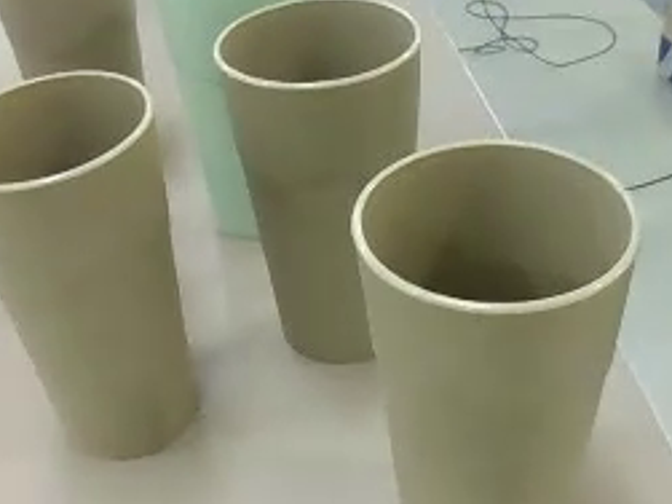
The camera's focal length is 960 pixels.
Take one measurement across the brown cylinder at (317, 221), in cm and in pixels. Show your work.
Physical span ≈ 16.9 cm
Edge pixels: (317, 1), (317, 357)
Apparent span = 357 - 1 = 356 px
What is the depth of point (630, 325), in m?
1.80
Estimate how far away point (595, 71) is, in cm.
260.8
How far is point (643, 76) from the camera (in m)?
2.58
